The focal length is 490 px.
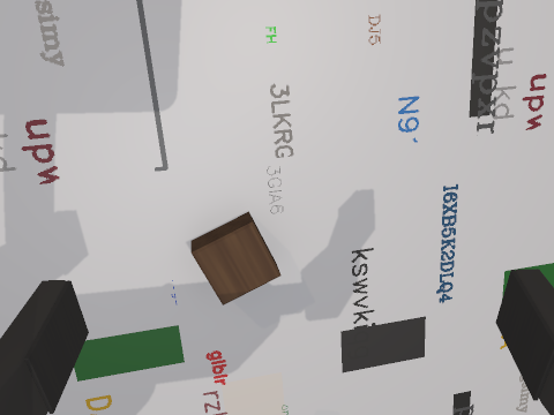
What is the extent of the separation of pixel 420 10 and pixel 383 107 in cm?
3.7

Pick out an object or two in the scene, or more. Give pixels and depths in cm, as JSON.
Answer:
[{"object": "block", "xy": [234, 258], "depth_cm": 18.3}]

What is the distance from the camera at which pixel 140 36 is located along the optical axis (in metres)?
0.166

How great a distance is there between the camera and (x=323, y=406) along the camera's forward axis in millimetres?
229

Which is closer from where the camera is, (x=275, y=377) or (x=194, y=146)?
(x=194, y=146)

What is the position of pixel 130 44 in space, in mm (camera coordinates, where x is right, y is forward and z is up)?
(-48, 166, 54)

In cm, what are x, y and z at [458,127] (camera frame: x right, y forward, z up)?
(7.3, 19.6, 3.2)

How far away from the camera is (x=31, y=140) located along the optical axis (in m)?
0.171

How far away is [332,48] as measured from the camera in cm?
17.8

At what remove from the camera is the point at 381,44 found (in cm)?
18.0

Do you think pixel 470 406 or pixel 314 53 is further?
pixel 470 406

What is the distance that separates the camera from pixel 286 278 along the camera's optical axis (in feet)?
0.670

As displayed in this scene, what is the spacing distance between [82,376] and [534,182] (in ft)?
0.675

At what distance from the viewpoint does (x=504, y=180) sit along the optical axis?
207mm

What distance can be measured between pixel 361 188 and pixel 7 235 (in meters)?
0.132

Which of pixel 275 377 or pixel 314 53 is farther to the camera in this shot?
pixel 275 377

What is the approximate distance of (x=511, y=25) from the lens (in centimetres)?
18.6

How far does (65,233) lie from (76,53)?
64 mm
